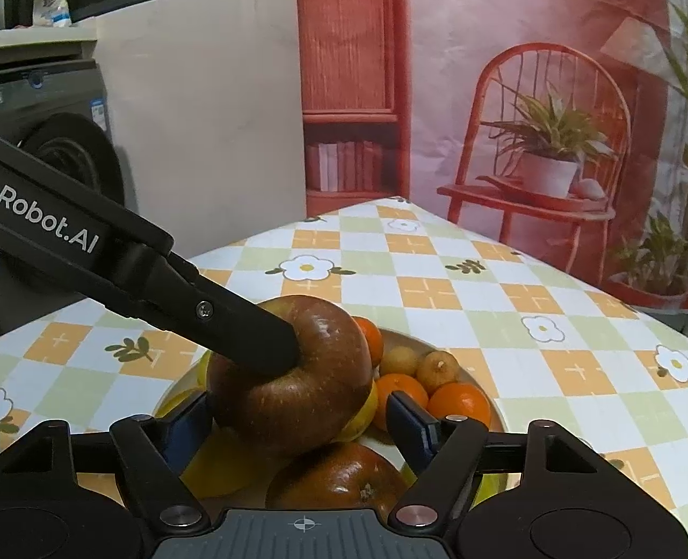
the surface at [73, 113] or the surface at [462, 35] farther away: the surface at [73, 113]
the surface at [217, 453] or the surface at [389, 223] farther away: the surface at [389, 223]
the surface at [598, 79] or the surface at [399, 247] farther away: the surface at [598, 79]
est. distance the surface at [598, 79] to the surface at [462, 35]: 32 cm
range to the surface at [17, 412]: 21 cm
